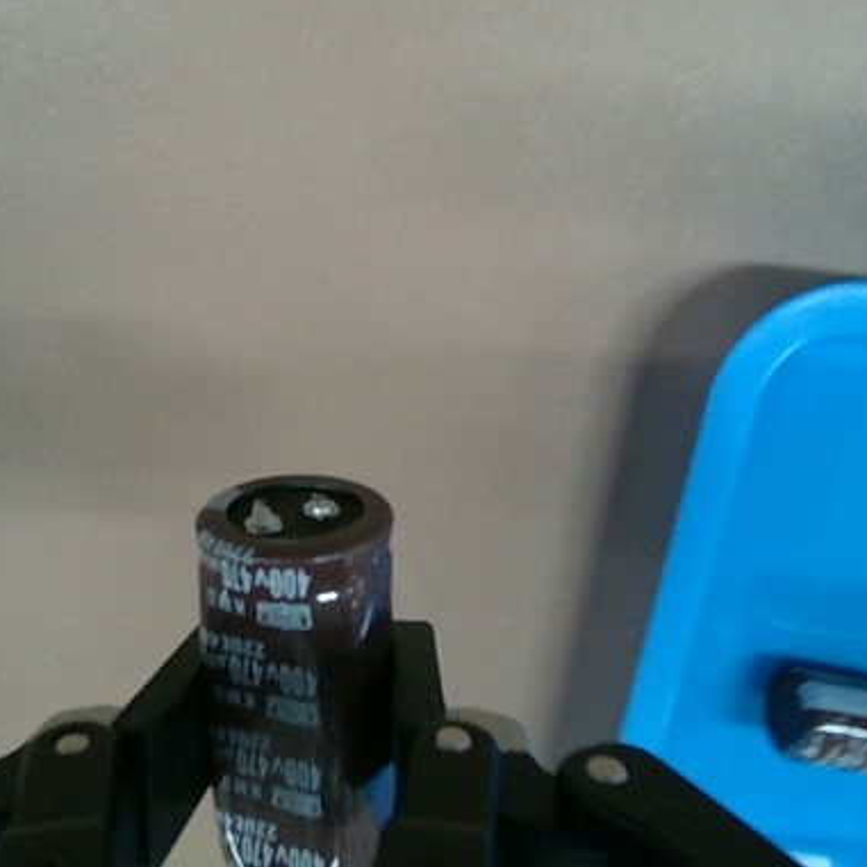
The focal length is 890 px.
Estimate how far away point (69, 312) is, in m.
0.26
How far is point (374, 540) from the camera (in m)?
0.13
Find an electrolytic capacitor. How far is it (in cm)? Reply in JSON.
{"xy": [287, 665], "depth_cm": 12.4}
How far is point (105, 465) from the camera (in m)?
0.28
